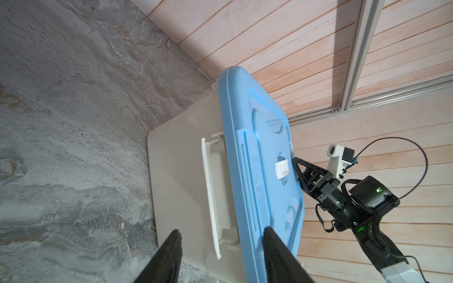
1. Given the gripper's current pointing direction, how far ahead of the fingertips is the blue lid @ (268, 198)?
78 mm
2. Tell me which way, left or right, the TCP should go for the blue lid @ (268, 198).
Right
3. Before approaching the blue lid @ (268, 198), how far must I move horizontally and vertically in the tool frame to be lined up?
56 mm right; 48 mm down
